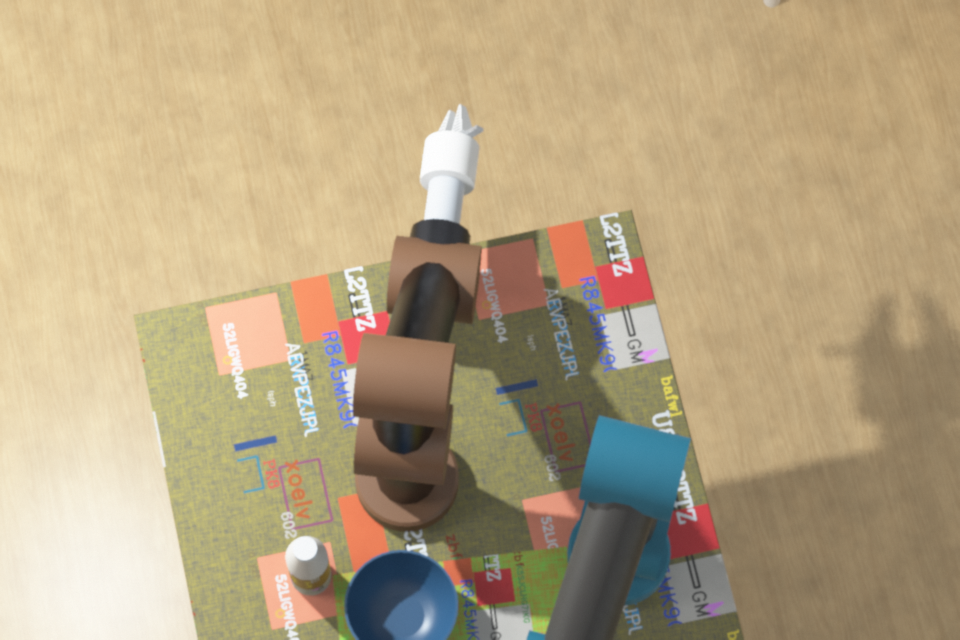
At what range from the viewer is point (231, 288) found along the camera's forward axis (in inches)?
184.53

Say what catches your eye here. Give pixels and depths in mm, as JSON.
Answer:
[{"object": "bowl", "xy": [401, 598], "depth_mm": 3736}]

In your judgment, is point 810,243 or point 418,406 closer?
point 418,406

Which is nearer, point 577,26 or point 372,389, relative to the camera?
point 372,389

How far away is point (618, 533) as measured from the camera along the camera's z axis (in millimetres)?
3343

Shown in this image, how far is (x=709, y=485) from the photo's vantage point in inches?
180.28

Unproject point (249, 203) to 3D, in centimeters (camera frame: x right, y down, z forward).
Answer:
(-38.0, -19.2, 473.6)

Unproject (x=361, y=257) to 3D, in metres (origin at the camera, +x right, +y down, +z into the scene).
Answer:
(-0.194, -0.102, 4.705)

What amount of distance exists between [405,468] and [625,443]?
362 mm

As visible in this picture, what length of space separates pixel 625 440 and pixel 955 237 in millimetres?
1550

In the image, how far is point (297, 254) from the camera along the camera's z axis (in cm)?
470.7

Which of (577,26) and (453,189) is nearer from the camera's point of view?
(453,189)

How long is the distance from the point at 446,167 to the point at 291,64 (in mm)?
1086

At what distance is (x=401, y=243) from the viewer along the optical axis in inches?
146.75

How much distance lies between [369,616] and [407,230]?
1.131 metres

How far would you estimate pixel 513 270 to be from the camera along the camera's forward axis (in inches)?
153.14

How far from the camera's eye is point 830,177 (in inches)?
187.12

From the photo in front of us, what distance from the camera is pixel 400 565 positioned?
3.724 metres
